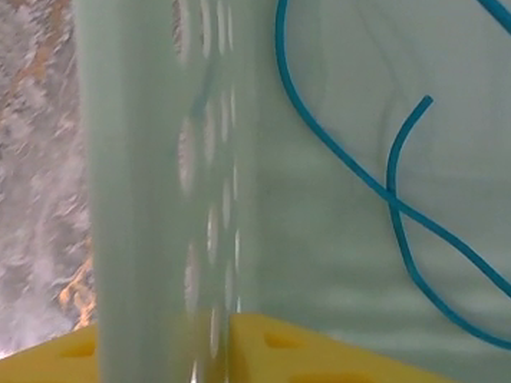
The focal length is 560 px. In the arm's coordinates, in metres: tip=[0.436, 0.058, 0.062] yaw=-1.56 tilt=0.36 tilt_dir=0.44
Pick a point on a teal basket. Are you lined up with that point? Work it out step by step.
Teal basket: pixel (307, 256)
Spot straight below the gripper: (206, 255)
Gap right in the image ~ 0.024 m
Gap up in the image ~ 0.001 m
Image right, in the arm's axes = (cos(yaw), sin(yaw)) = (cos(-1.56), sin(-1.56)) = (0.011, -1.000)
Image up, in the arm's axes = (-sin(yaw), cos(yaw)) = (1.000, 0.011)
Move = gap right * image right + gap up * image up = 0.024 * (0.011, -1.000) + 0.001 * (1.000, 0.011) = (0.001, -0.024) m
New position = tip + move = (0.436, 0.058) + (0.001, -0.024) = (0.437, 0.034) m
Length of the move = sqrt(0.001**2 + (-0.024)**2) = 0.024 m
Lined up (within 0.02 m)? 0.024 >= 0.02, so no
